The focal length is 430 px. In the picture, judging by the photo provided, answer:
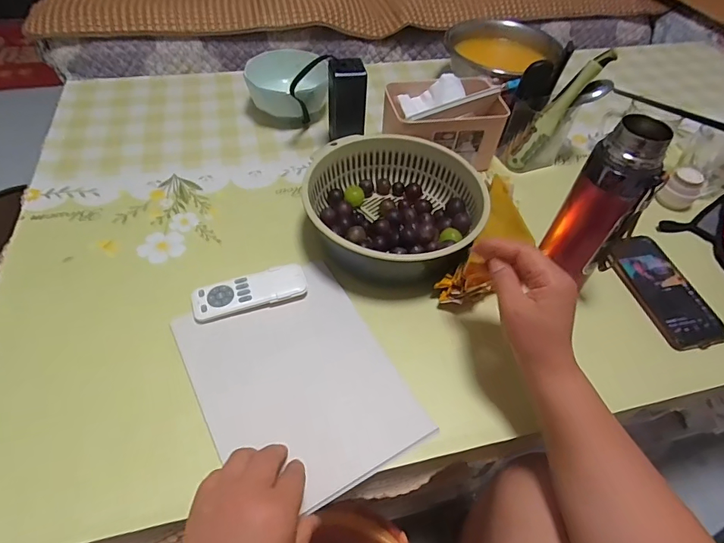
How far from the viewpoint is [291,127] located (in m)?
0.751

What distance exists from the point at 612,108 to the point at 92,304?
2.610ft

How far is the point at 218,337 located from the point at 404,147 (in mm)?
359

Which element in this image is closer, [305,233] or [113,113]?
[305,233]

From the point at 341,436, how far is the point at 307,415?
0.039 meters

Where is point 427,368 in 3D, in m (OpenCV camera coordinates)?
(0.069, 0.104, 0.458)

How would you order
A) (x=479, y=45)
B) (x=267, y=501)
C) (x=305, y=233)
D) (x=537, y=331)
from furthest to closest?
(x=479, y=45) > (x=305, y=233) > (x=537, y=331) > (x=267, y=501)

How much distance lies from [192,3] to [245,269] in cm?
104.0

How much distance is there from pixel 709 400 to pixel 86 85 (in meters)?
1.257

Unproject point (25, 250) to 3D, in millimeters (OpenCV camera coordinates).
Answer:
(-411, -25, 534)

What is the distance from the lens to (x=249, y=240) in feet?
1.871

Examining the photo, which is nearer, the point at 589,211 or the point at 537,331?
the point at 537,331

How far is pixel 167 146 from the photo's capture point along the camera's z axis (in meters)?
0.685

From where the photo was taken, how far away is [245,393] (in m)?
0.433

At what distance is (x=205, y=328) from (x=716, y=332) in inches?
23.08

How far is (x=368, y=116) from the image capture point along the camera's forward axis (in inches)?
30.99

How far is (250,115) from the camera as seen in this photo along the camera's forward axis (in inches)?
29.48

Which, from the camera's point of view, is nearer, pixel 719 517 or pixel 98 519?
pixel 98 519

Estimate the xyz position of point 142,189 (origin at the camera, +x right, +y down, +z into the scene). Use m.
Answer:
(-0.313, -0.117, 0.622)

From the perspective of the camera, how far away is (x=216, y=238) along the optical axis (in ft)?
1.871

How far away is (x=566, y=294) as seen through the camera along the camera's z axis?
36.0 cm

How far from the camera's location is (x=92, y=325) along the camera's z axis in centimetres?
47.1

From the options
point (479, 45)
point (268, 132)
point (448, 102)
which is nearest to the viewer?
point (448, 102)
